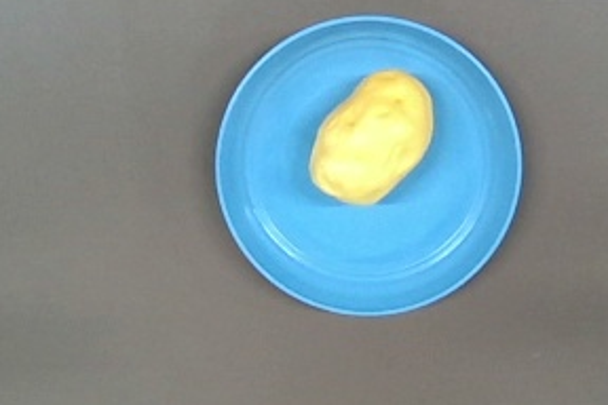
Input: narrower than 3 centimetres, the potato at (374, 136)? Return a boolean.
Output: false
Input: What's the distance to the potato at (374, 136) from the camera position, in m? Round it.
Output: 0.50 metres
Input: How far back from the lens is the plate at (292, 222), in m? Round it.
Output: 0.56 metres
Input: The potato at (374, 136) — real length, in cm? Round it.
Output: 9 centimetres
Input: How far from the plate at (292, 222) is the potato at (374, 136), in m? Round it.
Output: 0.10 metres
